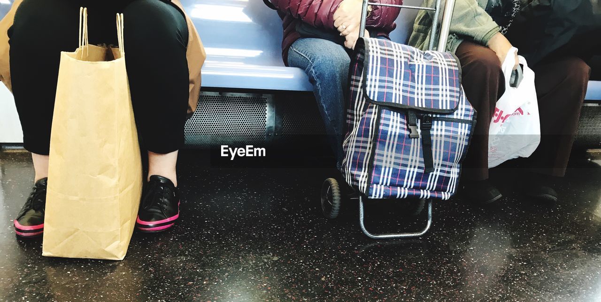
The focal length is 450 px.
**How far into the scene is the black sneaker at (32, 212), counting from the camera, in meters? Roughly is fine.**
1.10 meters

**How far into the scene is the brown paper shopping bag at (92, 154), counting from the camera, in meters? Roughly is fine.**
0.94 meters

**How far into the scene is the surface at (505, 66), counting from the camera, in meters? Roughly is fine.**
1.36 meters

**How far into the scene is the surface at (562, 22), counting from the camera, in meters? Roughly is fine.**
1.39 meters

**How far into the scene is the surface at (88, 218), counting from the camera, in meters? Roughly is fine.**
0.96 meters

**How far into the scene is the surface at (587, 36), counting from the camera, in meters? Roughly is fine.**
1.40 meters

